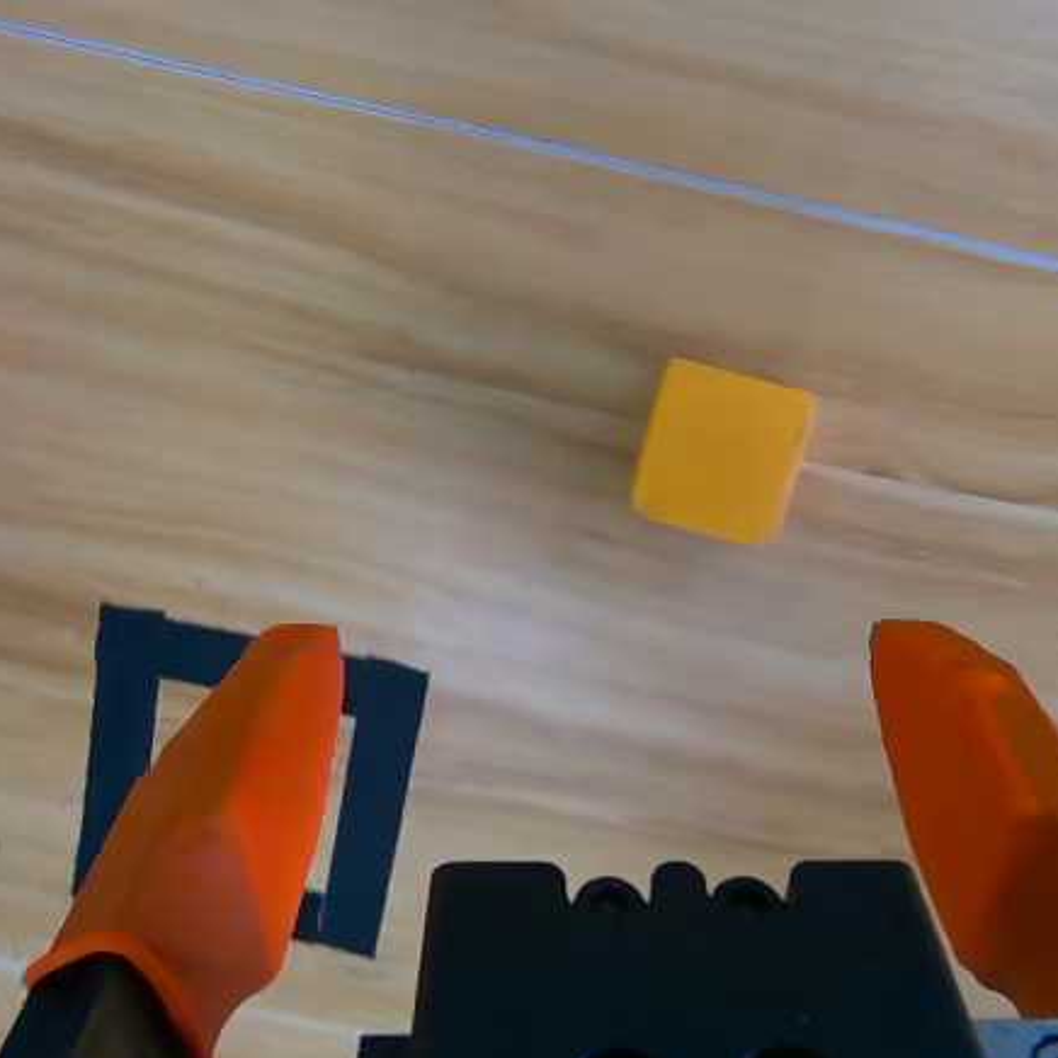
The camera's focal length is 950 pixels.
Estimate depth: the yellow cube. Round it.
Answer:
~9 inches.
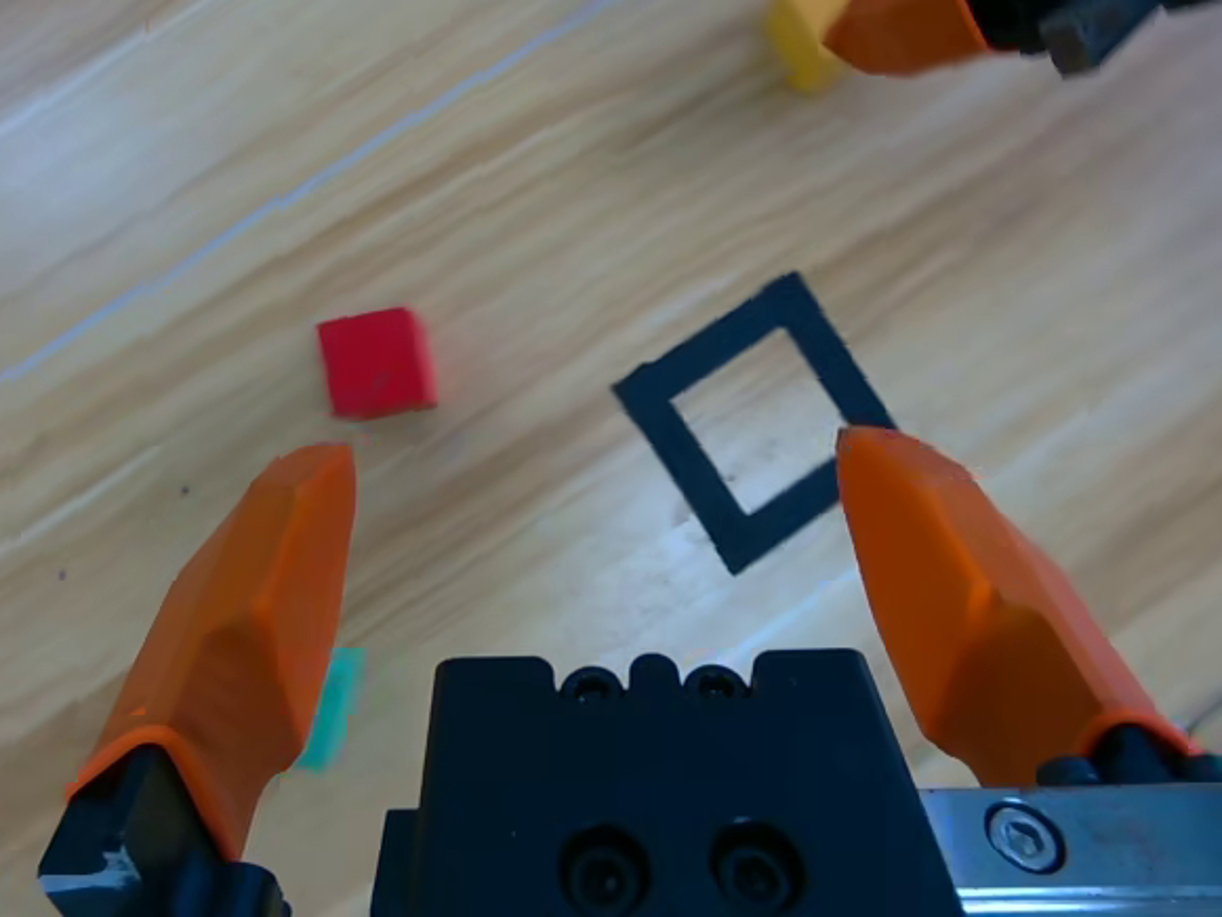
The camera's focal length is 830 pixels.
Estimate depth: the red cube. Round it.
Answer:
~13 inches.
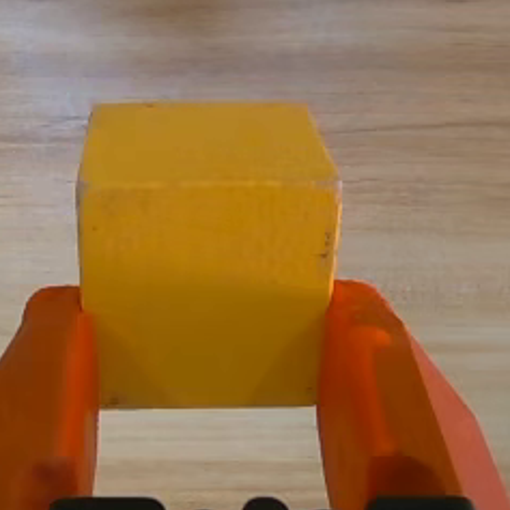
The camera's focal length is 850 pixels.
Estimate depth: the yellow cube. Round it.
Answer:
~5 inches.
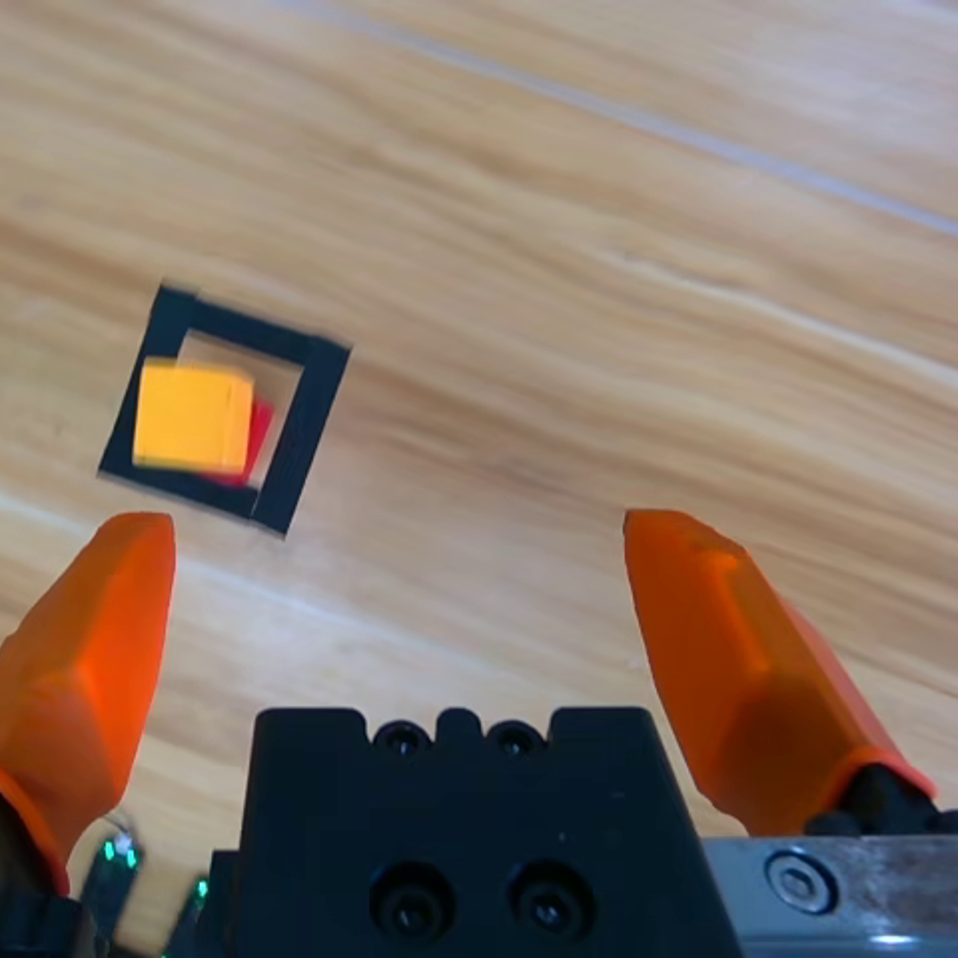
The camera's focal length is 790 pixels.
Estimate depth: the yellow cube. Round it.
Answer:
~12 inches.
